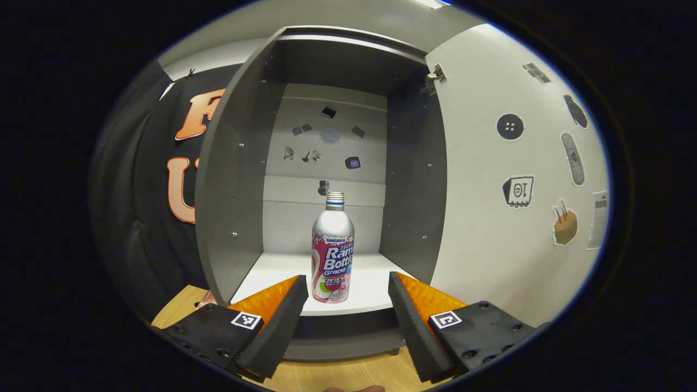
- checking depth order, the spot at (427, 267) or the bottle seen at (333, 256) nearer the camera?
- It looks like the bottle seen at (333, 256) is nearer.
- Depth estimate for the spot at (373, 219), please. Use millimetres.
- Approximately 497 mm.
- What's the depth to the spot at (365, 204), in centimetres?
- Its depth is about 49.0 cm.
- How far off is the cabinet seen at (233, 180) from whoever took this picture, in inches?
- It's about 9.4 in away.
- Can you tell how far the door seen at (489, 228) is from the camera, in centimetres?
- 15.9 cm.
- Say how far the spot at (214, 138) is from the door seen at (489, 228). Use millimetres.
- Looks like 366 mm.
